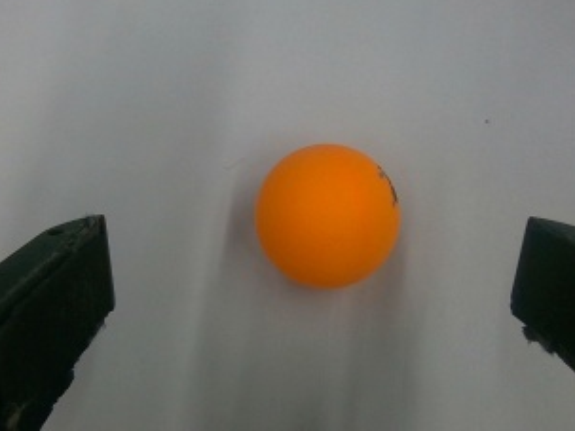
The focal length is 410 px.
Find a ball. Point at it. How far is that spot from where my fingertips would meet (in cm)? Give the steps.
Where the fingertips would meet: at (310, 230), depth ≈ 11.4 cm
Ball: at (329, 215), depth ≈ 10.3 cm
Ahead = object depth - fingertip depth = 10.3 - 11.4 = -1.1 cm
Right of the fingertips ≈ 0.4 cm
Down from the fingertips ≈ -0.4 cm
Distance = √(ahead² + right² + down²) = √((-1.1)² + 0.4² + (-0.4)²) = 1.2 cm
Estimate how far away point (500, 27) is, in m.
0.152
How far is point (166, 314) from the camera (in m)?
0.142
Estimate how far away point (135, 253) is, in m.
0.148
